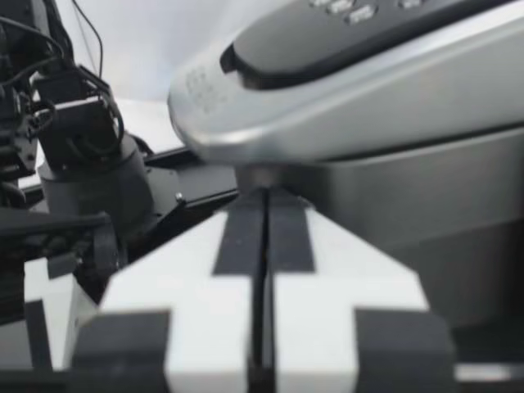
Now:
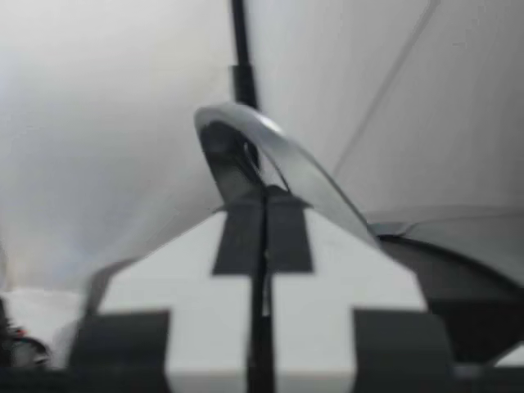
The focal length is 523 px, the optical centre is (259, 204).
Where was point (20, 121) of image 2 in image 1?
out of view
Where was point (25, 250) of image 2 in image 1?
[116, 62]
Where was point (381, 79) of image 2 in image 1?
out of view
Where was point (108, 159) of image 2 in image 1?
out of view
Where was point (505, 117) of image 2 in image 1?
out of view
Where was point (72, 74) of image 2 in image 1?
out of view
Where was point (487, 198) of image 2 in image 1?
out of view
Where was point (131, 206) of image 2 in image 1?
[220, 13]
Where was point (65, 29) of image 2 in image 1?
out of view
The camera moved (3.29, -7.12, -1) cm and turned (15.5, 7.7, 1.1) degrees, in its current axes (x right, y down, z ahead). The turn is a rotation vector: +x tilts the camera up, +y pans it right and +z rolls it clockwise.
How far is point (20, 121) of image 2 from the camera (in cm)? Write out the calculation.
Same point in image 1: out of view, so can't triangulate
Depth ≈ 79.8 cm
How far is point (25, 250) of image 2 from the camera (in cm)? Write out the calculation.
Same point in image 1: (116, 62)
Lens distortion: small
With the camera's turn undone = (116, 62) rotated by (-15.5, -7.7, -1.1) degrees = (42, 207)
Shift in y = 207 − 250 = -43 px
Pixels from centre = 207 − 204 = 3 px
Depth = (focal length × move down − pixels from centre × move ahead) / shift = (523 × (-7.12) − 3 × (-1)) / (-43) = (-3723.76 − (-3)) / (-43) = -3720.76 / (-43) = 86.5 cm
